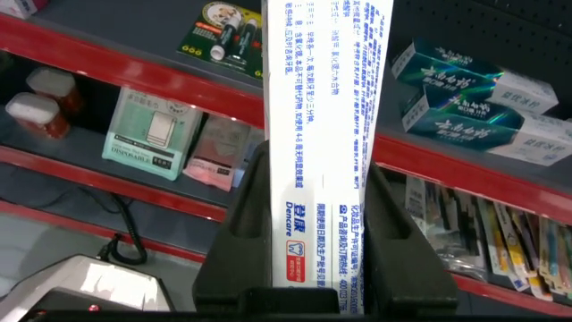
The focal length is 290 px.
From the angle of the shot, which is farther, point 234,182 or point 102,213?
point 102,213

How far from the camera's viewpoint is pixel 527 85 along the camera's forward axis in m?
0.400

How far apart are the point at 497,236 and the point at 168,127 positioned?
0.902 meters

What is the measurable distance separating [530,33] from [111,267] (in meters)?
1.112

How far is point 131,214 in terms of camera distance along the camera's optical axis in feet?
3.303

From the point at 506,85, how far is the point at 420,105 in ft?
0.504

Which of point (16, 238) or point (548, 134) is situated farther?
point (16, 238)

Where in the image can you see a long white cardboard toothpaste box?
(323,98)

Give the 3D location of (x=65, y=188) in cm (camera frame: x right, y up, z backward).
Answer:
(-72.0, -9.2, -98.6)

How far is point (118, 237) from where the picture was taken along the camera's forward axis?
1.029 meters

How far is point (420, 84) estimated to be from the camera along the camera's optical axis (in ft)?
1.347

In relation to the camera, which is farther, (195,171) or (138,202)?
(138,202)

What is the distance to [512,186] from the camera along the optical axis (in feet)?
1.252

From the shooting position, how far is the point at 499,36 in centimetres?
51.9

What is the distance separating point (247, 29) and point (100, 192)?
0.891m

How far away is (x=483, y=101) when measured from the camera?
0.355 m

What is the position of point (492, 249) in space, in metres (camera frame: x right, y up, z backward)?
(0.559, -0.239, -0.789)

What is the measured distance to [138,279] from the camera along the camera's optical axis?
33.70 inches
